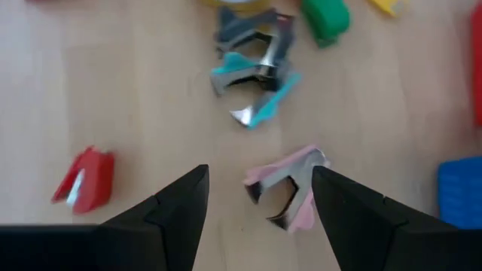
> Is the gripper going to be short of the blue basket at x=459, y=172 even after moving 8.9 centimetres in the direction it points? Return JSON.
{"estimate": false}
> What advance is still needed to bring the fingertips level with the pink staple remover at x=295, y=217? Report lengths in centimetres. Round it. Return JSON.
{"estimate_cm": 4}
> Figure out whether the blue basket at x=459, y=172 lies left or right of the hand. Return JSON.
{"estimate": "right"}
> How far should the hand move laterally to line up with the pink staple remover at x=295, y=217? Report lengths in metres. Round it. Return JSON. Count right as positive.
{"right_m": 0.03}
